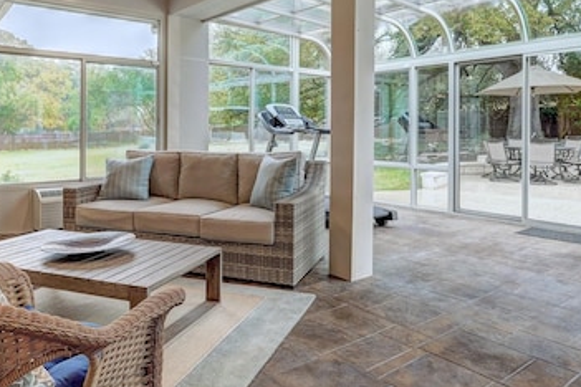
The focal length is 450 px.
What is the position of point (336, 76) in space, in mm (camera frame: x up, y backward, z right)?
(913, -3429, 356)

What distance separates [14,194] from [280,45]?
14.1ft

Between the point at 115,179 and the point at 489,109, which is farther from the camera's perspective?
the point at 489,109

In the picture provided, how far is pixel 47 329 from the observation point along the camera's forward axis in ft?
3.56

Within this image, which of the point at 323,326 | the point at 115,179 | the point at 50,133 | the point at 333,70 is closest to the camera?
the point at 323,326

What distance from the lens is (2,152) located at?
4711mm

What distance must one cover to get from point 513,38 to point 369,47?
10.0ft

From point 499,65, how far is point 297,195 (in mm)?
3676

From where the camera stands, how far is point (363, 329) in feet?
8.98

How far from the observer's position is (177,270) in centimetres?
249

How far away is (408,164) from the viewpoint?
21.8 feet

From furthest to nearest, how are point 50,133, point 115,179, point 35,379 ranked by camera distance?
point 50,133, point 115,179, point 35,379

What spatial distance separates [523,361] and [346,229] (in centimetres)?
141

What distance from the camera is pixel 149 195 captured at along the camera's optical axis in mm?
4299

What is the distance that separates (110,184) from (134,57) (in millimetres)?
2204

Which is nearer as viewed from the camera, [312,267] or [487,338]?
[487,338]

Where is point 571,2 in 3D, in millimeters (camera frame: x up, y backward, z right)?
(2143, -4893, 3133)

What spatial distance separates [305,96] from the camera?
7535 mm

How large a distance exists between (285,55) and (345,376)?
5770mm

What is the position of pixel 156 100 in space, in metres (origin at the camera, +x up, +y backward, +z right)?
(1.25, -5.81, -1.77)

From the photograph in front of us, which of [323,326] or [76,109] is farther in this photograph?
[76,109]

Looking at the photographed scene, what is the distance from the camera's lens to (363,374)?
228 centimetres

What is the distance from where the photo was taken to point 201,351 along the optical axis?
2.49m
